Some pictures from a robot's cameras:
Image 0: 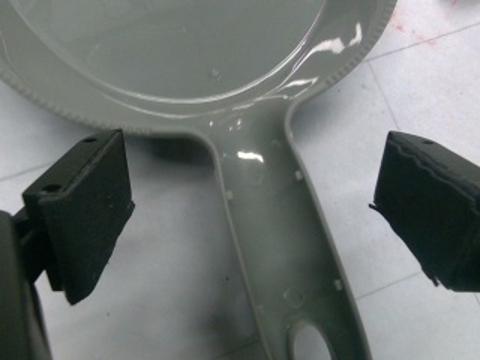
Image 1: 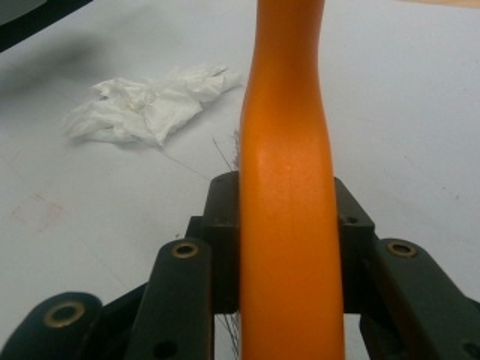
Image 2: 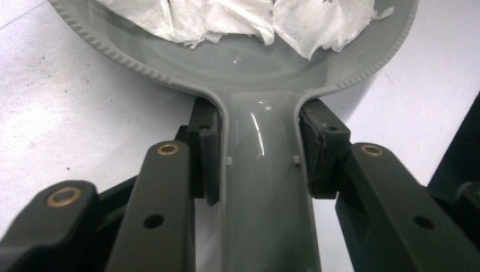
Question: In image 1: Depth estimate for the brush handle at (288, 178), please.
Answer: Measured from the camera, the brush handle at (288, 178) is 7.8 cm away.

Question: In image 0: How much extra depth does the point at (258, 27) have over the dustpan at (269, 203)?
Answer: The point at (258, 27) is more remote from the camera than the dustpan at (269, 203) by 5.0 cm.

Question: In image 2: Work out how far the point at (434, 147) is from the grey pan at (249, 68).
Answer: Measured point to point, the point at (434, 147) and the grey pan at (249, 68) are 10.9 cm apart.

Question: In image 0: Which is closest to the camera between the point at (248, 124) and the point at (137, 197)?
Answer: In the depth comparison of the point at (248, 124) and the point at (137, 197), the closer one is the point at (248, 124).

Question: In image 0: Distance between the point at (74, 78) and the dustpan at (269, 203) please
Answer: The real-world distance between the point at (74, 78) and the dustpan at (269, 203) is approximately 9.0 cm.

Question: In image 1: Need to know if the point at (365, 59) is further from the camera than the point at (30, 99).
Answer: no

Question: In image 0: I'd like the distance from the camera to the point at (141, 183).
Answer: Seen from the camera, the point at (141, 183) lies at a depth of 13.1 cm.

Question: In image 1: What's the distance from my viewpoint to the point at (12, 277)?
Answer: As far as I can tell, the point at (12, 277) is 23.1 cm from the camera.

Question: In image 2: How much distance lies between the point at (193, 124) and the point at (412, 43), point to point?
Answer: The distance of the point at (193, 124) from the point at (412, 43) is about 14.6 cm.

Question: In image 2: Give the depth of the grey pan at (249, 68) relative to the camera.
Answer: The scene depth at the grey pan at (249, 68) is 11.4 cm.

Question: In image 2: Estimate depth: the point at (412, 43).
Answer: The range from the camera to the point at (412, 43) is 14.7 cm.

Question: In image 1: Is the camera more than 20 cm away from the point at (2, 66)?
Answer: yes

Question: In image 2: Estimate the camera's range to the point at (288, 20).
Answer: The point at (288, 20) appears at a camera distance of 12.3 cm.

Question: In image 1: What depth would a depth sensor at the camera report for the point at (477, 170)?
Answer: The point at (477, 170) lies at roughly 20.4 cm from the camera.

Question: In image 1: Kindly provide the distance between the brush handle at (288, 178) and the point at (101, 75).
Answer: The actual distance between the brush handle at (288, 178) and the point at (101, 75) is close to 38.1 cm.

